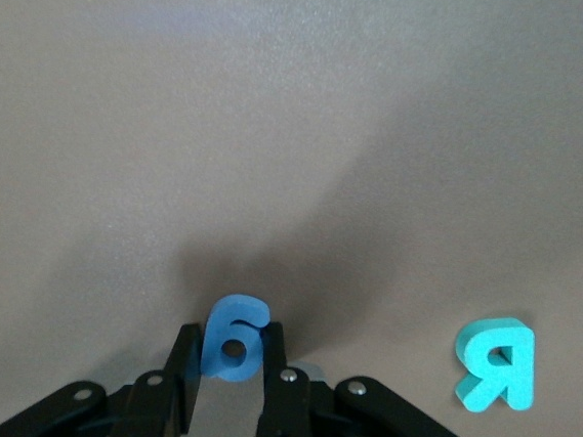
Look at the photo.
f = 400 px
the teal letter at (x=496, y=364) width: 2.6 cm
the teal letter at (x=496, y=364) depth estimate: 14.9 cm
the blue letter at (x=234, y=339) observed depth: 15.7 cm
